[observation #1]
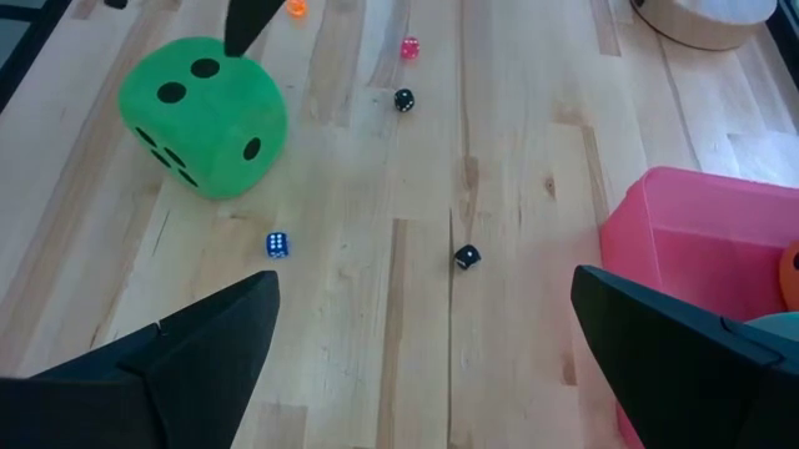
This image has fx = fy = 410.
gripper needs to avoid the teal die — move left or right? Right.
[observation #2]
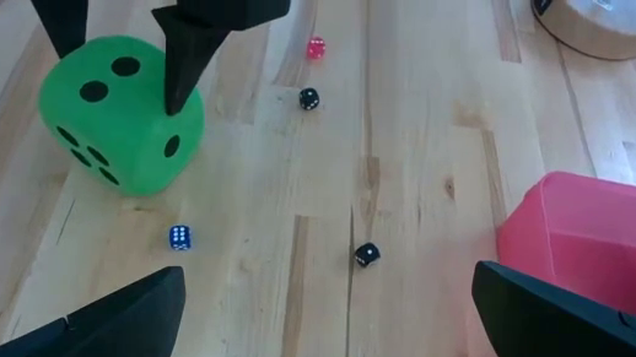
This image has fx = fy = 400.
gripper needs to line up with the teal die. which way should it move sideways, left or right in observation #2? Left.
